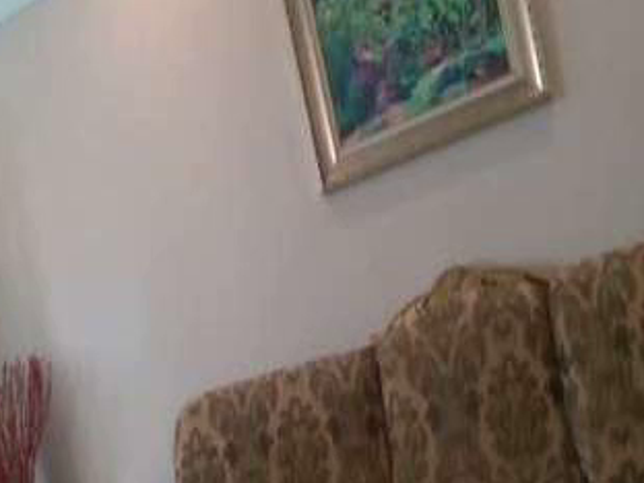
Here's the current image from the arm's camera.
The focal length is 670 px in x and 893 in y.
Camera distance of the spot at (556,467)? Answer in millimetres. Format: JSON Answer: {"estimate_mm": 1828}
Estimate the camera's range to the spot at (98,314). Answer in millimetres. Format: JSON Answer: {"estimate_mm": 2701}
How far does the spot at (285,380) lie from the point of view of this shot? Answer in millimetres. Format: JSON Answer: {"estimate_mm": 2178}
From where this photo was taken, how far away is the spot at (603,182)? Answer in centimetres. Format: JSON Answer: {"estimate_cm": 216.3}
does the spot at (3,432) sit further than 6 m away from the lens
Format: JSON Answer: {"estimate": false}
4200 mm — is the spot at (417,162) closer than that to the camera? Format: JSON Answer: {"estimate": true}
